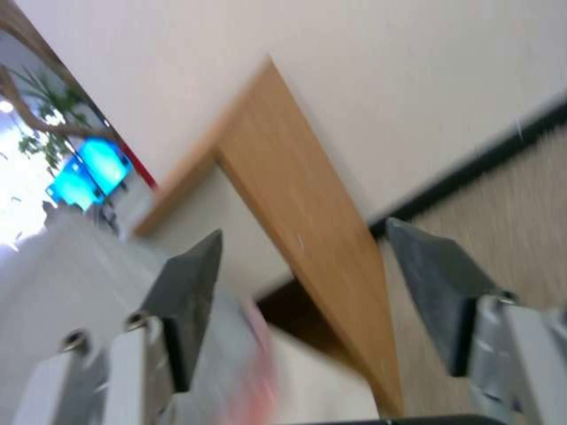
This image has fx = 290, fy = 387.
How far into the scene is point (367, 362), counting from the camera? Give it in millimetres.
435 millimetres
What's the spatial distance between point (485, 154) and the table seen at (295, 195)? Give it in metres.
0.490 metres
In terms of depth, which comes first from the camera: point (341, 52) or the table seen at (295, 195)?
the table seen at (295, 195)
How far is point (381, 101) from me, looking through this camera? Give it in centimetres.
62.8 centimetres
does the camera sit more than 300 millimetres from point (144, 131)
yep
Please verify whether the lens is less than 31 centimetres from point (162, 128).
nope
